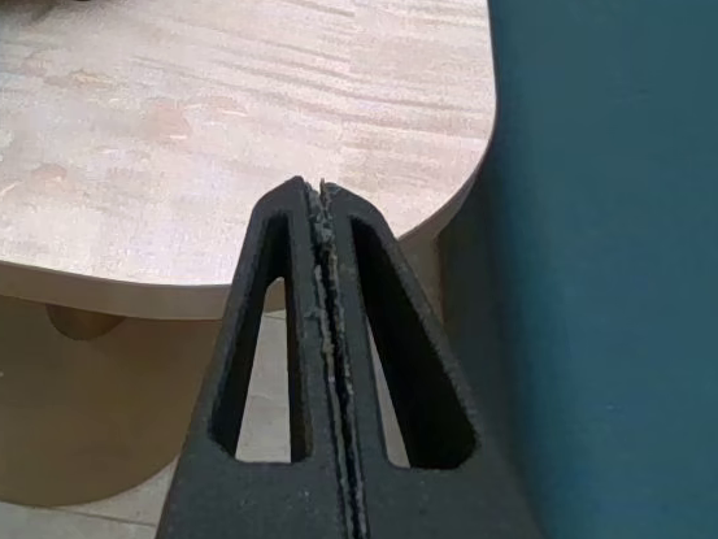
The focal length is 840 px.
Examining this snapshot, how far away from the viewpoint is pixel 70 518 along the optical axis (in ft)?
2.933

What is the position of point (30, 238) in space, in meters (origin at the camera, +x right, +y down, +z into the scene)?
(-0.116, -0.011, 0.281)

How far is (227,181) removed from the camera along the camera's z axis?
0.313 metres

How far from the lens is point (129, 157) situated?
0.313m

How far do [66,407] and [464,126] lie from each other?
770mm

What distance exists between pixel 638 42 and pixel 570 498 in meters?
0.554

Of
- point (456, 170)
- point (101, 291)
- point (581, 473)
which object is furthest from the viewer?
point (581, 473)

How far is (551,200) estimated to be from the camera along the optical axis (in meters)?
0.755

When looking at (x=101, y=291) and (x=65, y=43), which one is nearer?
(x=101, y=291)

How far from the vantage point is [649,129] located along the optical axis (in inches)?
33.30

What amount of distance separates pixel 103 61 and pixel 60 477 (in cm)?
69.8

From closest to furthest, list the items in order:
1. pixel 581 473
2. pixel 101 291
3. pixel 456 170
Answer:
1. pixel 101 291
2. pixel 456 170
3. pixel 581 473

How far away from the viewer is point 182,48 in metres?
0.361

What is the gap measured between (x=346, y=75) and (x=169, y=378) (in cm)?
73.3

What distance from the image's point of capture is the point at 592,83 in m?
0.879

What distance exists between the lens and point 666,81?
35.51 inches

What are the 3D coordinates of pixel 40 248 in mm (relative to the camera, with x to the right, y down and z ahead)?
(-111, -7, 278)

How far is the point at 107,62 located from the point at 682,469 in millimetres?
474

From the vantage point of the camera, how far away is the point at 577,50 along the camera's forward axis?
2.999ft

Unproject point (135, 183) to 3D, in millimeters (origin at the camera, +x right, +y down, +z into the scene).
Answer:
(-85, -32, 306)

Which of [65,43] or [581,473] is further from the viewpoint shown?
[581,473]

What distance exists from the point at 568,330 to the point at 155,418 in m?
0.532

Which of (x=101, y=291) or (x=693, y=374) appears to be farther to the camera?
(x=693, y=374)
